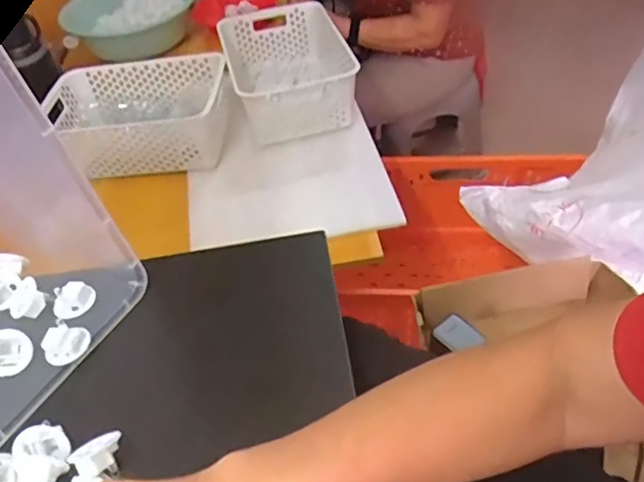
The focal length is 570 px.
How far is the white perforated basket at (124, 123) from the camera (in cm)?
102.3
